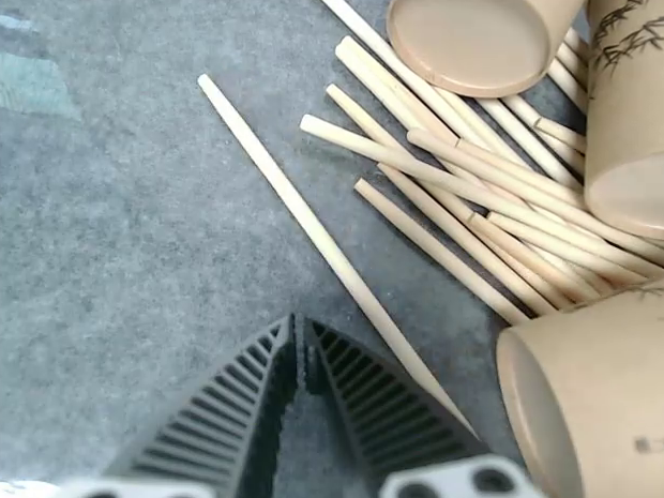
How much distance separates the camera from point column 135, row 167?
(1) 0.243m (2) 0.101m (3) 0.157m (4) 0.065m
3
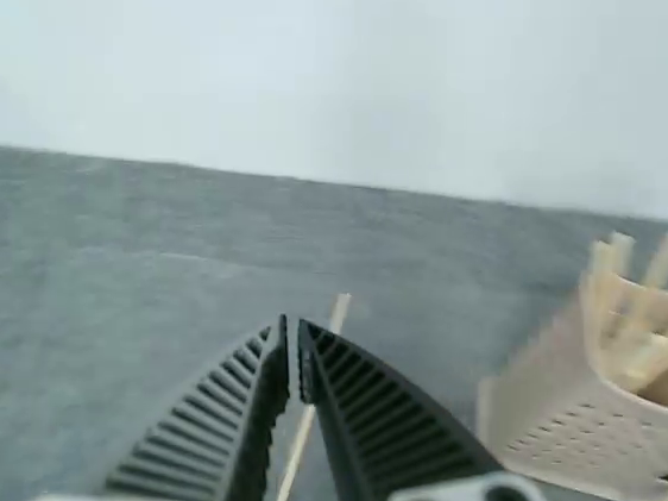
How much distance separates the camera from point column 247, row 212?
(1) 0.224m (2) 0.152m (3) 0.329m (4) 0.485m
4
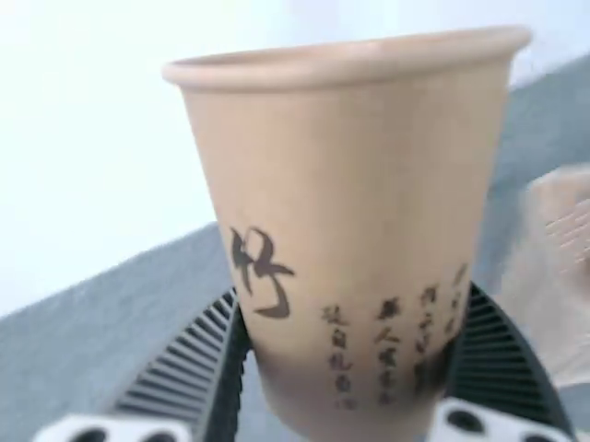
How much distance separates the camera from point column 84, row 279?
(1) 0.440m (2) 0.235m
1
